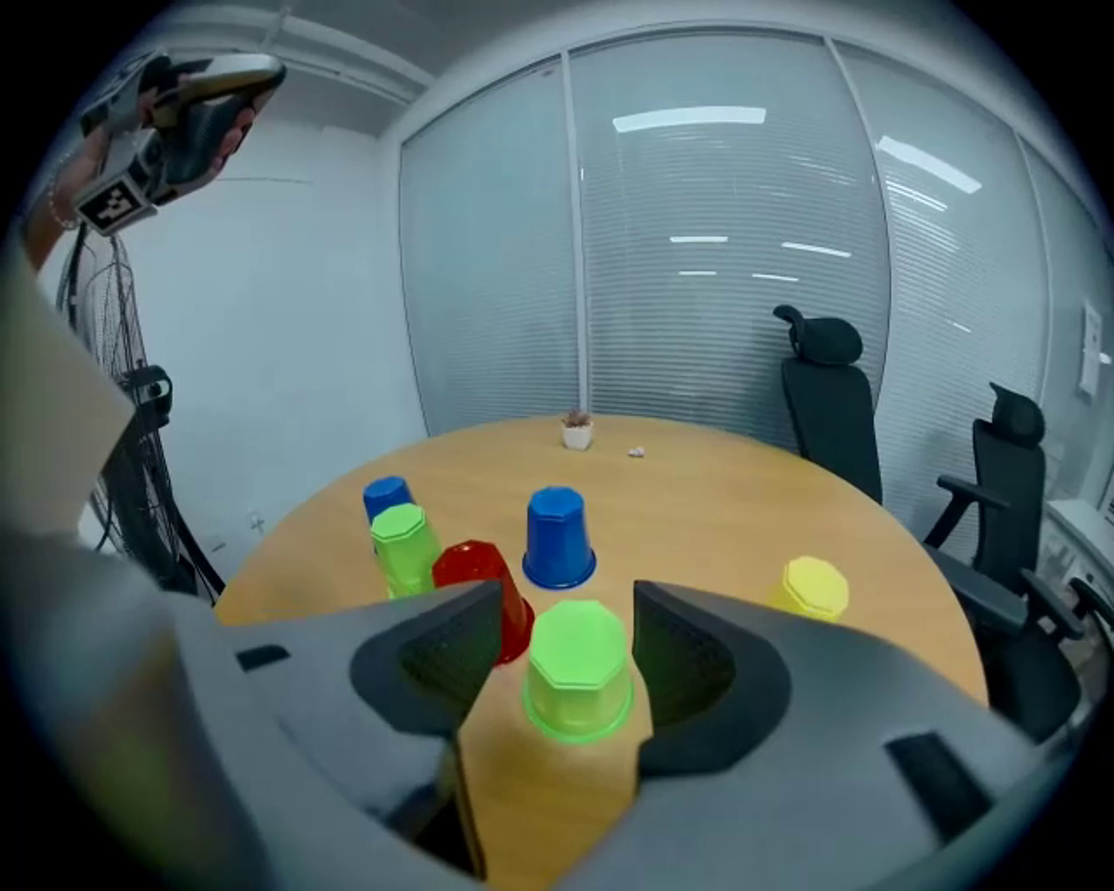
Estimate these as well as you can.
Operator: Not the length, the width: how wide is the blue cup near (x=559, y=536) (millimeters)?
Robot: 53
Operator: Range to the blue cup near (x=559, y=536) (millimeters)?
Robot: 209
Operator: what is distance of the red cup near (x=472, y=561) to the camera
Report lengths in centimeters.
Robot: 15.6
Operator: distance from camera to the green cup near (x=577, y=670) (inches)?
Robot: 3.6
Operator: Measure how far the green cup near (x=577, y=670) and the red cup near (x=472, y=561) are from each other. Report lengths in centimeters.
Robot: 9.3
